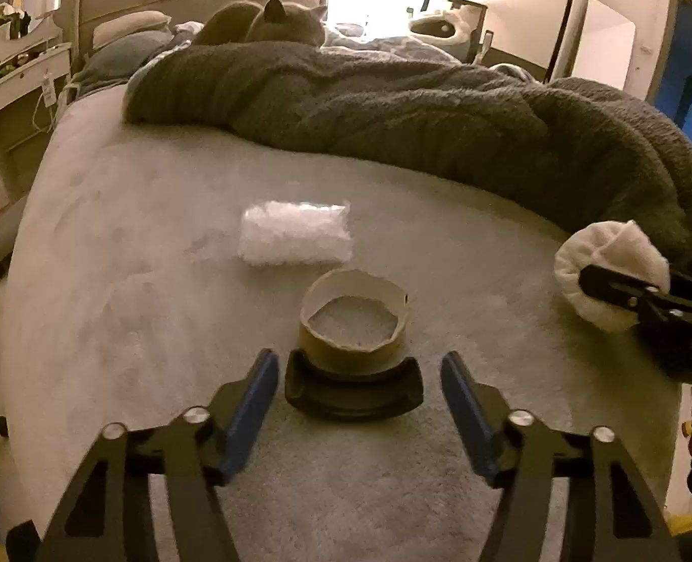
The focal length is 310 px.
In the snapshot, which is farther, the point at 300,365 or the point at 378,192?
the point at 378,192

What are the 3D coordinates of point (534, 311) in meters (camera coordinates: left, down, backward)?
(-0.119, 0.020, -0.169)

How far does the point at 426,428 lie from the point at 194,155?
0.982 ft

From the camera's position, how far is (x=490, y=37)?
1314 millimetres

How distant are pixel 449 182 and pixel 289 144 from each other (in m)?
0.153

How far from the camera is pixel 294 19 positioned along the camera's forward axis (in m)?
0.299

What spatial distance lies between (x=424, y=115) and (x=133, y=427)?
296mm

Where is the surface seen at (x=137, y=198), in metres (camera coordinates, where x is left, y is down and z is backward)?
(0.176, -0.068, -0.211)

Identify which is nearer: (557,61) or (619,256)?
(619,256)

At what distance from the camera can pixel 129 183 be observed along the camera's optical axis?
0.226 m

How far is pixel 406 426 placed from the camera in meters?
0.118

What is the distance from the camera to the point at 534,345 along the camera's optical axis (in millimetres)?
152

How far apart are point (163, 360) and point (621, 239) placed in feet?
0.815

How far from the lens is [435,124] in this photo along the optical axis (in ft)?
0.774

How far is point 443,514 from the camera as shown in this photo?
0.296ft

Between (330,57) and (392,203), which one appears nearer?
(392,203)

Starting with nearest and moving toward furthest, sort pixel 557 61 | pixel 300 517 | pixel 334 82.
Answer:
pixel 300 517 → pixel 334 82 → pixel 557 61

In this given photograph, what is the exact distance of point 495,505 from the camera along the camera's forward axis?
0.091 meters

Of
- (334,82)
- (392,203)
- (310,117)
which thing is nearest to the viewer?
(392,203)

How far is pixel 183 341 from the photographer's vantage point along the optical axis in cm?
13.2

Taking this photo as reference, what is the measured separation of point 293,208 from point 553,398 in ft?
0.568

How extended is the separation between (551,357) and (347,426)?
122 mm

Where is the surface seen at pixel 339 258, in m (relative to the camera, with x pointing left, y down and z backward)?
(0.003, -0.012, -0.169)
